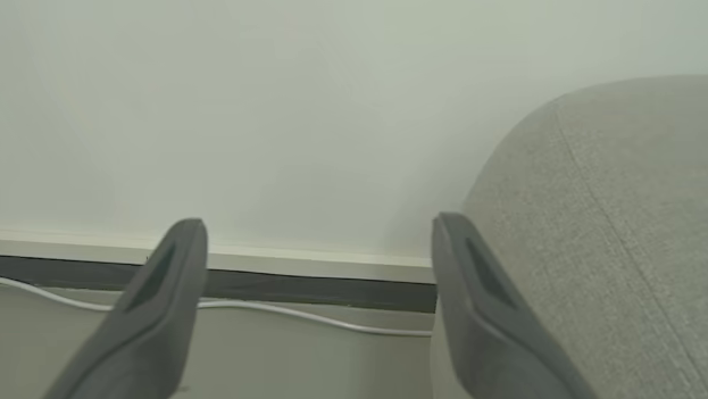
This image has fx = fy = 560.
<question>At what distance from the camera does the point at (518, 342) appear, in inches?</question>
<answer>3.2 inches</answer>
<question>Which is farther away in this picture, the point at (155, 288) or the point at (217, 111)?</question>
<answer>the point at (217, 111)</answer>
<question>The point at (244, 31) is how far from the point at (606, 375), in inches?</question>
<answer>15.3 inches</answer>
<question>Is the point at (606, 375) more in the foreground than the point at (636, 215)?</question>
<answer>yep</answer>
